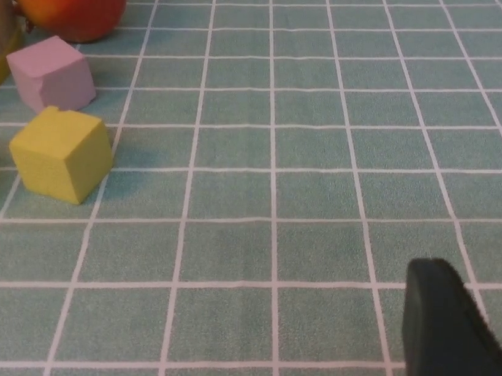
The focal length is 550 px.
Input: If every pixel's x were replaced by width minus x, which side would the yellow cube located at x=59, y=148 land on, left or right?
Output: Right.
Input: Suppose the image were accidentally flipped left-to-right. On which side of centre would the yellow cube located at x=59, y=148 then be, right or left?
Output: Right.
